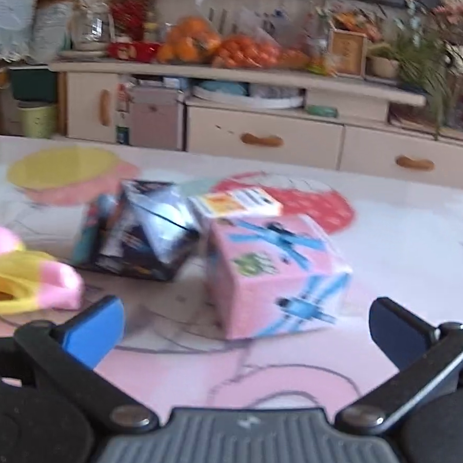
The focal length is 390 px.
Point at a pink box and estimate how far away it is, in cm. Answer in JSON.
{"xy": [277, 276], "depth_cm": 19.6}
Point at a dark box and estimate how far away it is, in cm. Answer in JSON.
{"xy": [140, 235], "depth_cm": 22.0}
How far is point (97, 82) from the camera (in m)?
1.318
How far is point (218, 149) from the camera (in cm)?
131.8
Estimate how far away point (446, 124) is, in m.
1.206
